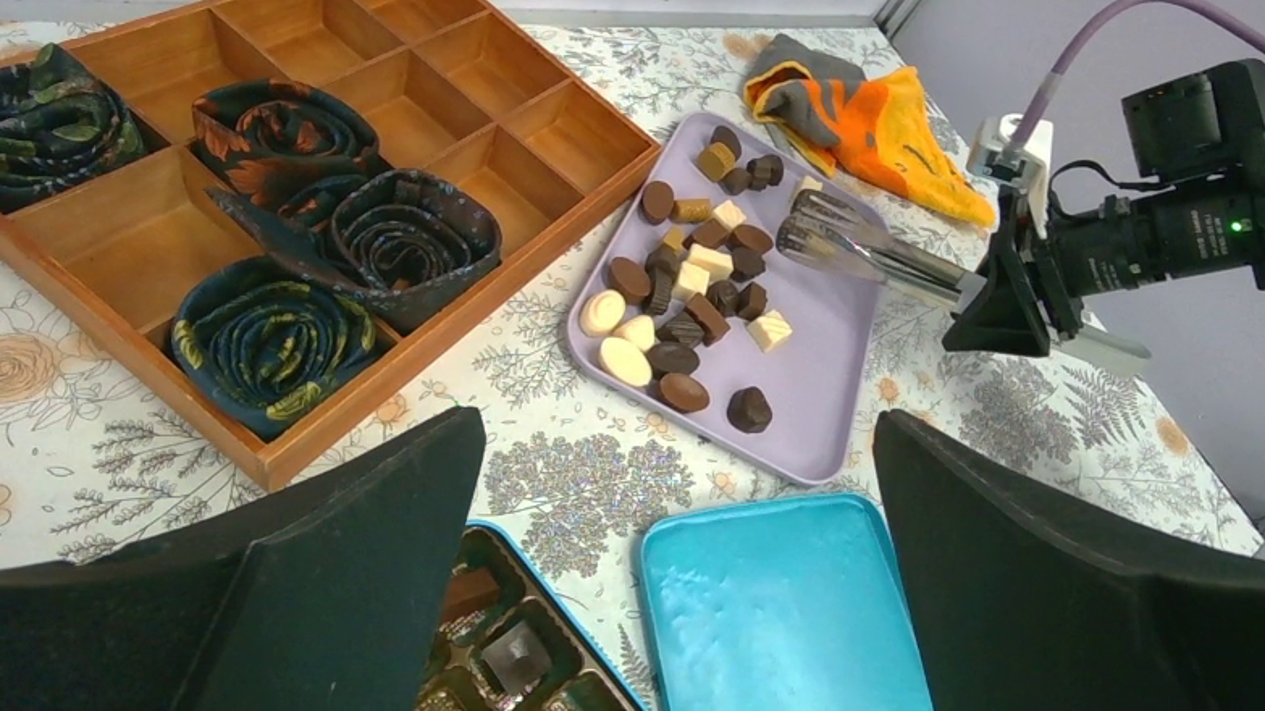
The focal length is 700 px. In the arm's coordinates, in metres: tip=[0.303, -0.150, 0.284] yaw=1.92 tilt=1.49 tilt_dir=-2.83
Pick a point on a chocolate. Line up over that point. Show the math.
Chocolate: at (748, 408)
Where the gripper would land: (486, 636)
Gap right in the picture ≈ 0.153 m
Gap up in the picture ≈ 0.159 m
Picture right, in the arm's axes = (cos(yaw), sin(yaw)) = (cos(1.92), sin(1.92)) = (-0.342, 0.940)
Picture up, in the arm's axes = (-sin(yaw), cos(yaw)) = (-0.940, -0.342)
Move = gap right × picture right + gap up × picture up = 0.153 × (-0.342, 0.940) + 0.159 × (-0.940, -0.342) = (-0.202, 0.089) m
Target = tip + move = (0.303, -0.150) + (-0.202, 0.089) = (0.101, -0.061) m
Length of the move = √((-0.202)² + 0.089²) = 0.221 m
Lined up already (within 0.02 m)? 0.221 ≥ 0.02, so no
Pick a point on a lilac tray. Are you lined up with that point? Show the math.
Lilac tray: at (806, 375)
Where the gripper would land: (486, 636)
Gap right in the picture ≈ 0.213 m
Gap up in the picture ≈ 0.207 m
Picture right, in the arm's axes = (cos(yaw), sin(yaw)) = (cos(1.92), sin(1.92)) = (-0.342, 0.940)
Picture up, in the arm's axes = (-sin(yaw), cos(yaw)) = (-0.940, -0.342)
Move = gap right × picture right + gap up × picture up = 0.213 × (-0.342, 0.940) + 0.207 × (-0.940, -0.342) = (-0.267, 0.129) m
Target = tip + move = (0.303, -0.150) + (-0.267, 0.129) = (0.036, -0.021) m
Length of the move = √((-0.267)² + 0.129²) = 0.297 m
Lined up (within 0.02 m)? 0.297 ≥ 0.02, so no
